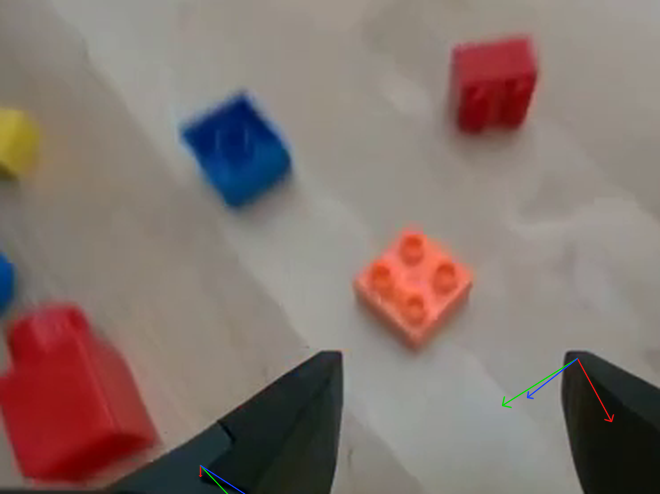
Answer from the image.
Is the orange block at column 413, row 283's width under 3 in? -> Yes.
